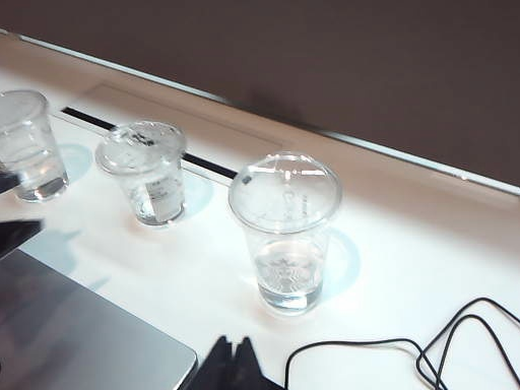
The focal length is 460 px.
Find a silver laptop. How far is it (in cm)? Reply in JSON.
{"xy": [47, 351], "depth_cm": 42.4}
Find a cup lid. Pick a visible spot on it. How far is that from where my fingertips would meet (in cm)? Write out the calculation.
Where the fingertips would meet: at (236, 357), depth ~ 9.6 cm
Cup lid: at (286, 193), depth ~ 38.2 cm
Forward = object depth - fingertip depth = 38.2 - 9.6 = 28.6 cm
Right of the fingertips ~ 1.5 cm
Down from the fingertips ~ -2.4 cm
Distance = sqrt(forward**2 + right**2 + down**2) = sqrt(28.6**2 + 1.5**2 + (-2.4)**2) = 28.7 cm
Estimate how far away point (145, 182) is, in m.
0.493
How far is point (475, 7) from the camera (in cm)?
44.1
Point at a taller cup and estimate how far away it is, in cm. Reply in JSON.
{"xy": [8, 122], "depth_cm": 53.4}
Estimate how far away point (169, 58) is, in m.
0.739
